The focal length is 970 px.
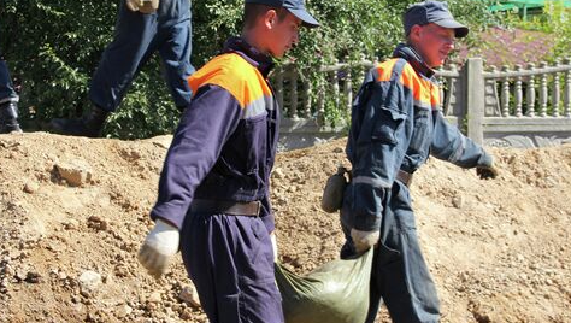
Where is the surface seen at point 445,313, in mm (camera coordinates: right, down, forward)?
(887, 847, 5400)

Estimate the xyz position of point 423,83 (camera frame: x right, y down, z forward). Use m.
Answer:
(0.63, -0.35, 4.44)

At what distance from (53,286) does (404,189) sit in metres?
1.87

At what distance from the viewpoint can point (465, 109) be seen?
1129 cm

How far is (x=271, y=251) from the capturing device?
3.65m

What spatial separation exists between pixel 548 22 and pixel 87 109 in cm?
1051

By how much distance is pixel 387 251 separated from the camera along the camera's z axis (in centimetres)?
435

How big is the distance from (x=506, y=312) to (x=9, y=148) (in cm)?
305

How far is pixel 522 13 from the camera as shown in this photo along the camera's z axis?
22942mm

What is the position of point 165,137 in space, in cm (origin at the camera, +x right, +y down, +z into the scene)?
(-82, -16, 667)

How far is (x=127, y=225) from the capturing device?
5559 millimetres

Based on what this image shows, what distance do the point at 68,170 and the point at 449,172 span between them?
8.91 ft

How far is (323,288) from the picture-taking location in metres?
4.11

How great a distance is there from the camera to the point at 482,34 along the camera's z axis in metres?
12.8

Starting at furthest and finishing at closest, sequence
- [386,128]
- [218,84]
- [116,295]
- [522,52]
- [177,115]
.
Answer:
[522,52] > [177,115] > [116,295] > [386,128] > [218,84]

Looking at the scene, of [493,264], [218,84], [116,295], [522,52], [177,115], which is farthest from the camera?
[522,52]

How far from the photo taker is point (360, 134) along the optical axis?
4305 mm

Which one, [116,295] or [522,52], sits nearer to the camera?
[116,295]

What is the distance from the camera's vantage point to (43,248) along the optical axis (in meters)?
5.15

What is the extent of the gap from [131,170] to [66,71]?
10.1ft

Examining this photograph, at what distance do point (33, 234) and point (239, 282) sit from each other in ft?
6.84

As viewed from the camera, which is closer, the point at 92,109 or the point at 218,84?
the point at 218,84

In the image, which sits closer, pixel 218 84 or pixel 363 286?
pixel 218 84
